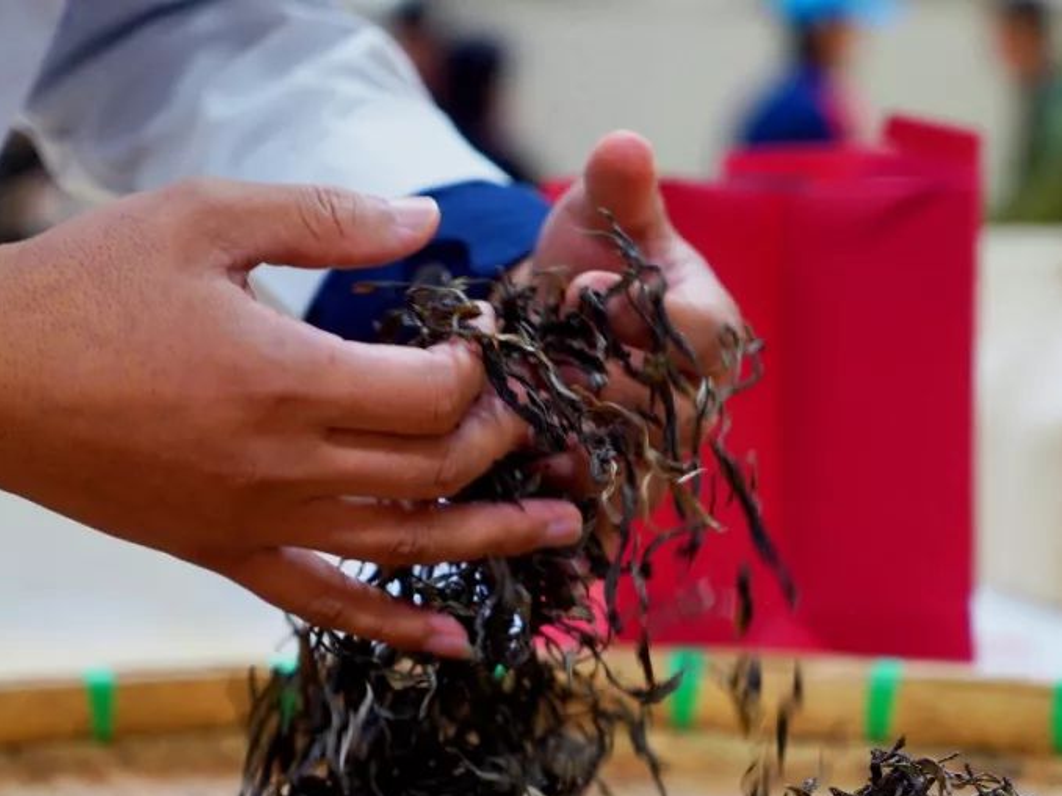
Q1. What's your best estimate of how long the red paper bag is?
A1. Approximately 0.27 metres.

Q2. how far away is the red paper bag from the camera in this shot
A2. Its depth is about 1.37 metres.

